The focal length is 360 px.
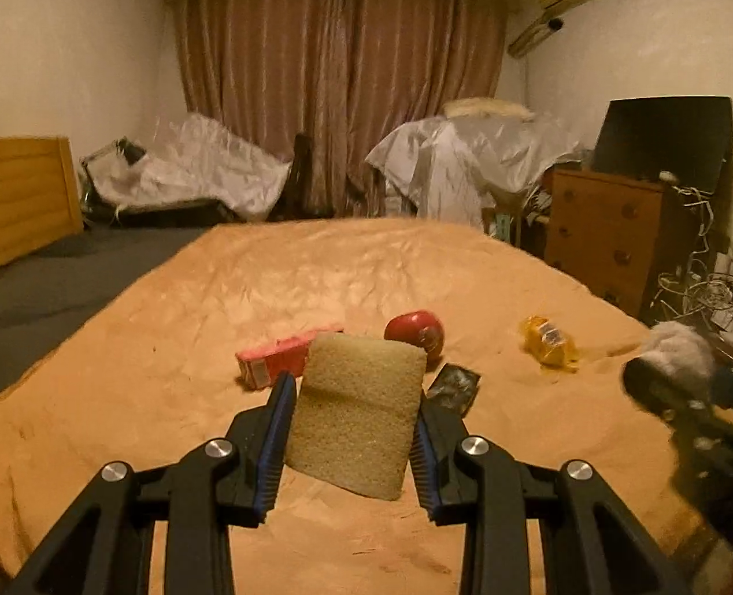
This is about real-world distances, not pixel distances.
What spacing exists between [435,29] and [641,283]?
7.924ft

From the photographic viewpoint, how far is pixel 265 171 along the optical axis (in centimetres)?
215.5

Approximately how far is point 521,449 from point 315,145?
8.097 ft

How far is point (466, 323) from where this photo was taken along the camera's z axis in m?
0.59

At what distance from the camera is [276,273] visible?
2.765 ft

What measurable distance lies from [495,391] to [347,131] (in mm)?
2408

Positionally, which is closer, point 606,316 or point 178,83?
point 606,316

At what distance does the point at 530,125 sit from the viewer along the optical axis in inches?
79.29

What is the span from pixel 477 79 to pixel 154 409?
3042mm

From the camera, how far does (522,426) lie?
1.134ft

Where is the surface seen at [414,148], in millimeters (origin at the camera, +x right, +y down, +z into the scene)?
(317, -967, 2158)

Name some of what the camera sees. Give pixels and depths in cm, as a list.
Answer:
- tan bedspread [288,290]: 73.0 cm
- pale yellow sponge [355,414]: 9.2 cm
- black packet [455,385]: 39.9 cm
- red box [276,359]: 41.2 cm
- yellow wrapper [548,348]: 44.2 cm

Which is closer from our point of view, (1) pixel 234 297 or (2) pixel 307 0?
(1) pixel 234 297

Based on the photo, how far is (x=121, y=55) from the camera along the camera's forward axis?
4.844 ft

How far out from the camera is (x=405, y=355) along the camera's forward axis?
0.10 m

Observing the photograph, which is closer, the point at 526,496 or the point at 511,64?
the point at 526,496

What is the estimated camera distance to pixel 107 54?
4.356 feet

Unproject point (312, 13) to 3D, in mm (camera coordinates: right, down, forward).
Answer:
(-386, -2173, 2049)
